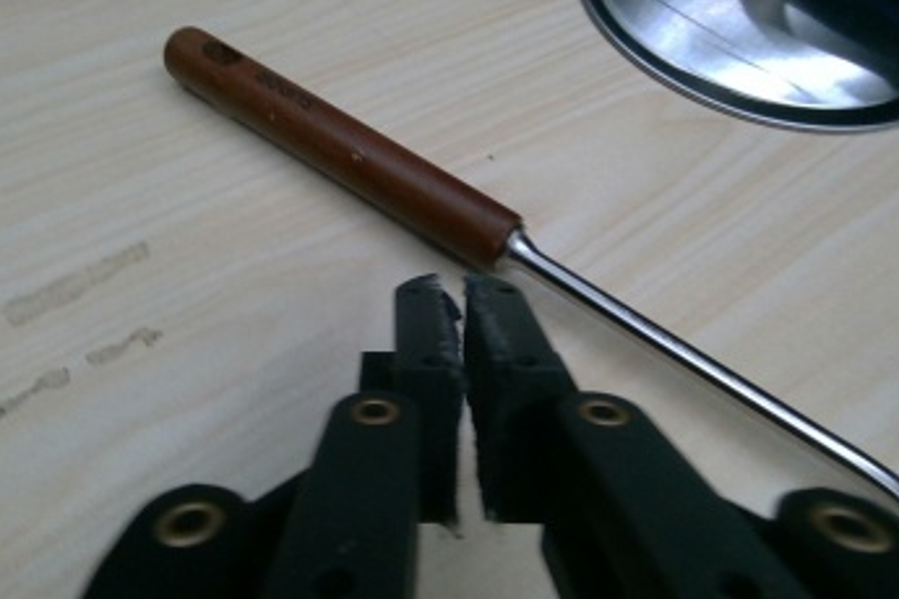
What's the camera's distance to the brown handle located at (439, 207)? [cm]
About 15.2cm

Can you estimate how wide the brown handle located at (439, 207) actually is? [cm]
About 1.8cm

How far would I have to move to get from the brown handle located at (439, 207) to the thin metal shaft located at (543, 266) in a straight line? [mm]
About 32mm

